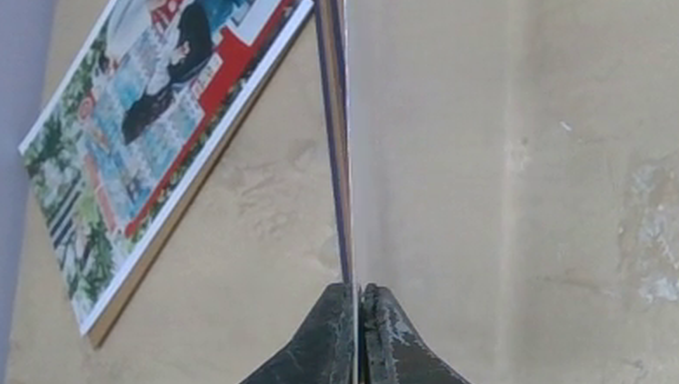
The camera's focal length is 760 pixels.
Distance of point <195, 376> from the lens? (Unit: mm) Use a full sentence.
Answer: Seen from the camera, point <195, 376> lies at a depth of 622 mm.
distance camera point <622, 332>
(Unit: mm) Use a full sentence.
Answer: Point <622, 332> has a depth from the camera of 387 mm.
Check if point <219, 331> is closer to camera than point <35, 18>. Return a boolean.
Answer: True
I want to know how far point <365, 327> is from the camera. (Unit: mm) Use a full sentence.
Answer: The camera depth at point <365, 327> is 118 mm.
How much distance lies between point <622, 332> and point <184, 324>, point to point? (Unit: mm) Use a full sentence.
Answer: The 3D distance between point <622, 332> and point <184, 324> comes to 378 mm.
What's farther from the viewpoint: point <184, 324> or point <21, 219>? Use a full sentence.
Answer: Between point <184, 324> and point <21, 219>, the more distant from the lens is point <21, 219>.
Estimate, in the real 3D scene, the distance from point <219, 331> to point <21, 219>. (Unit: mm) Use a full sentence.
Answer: Measured point to point, point <219, 331> and point <21, 219> are 408 mm apart.
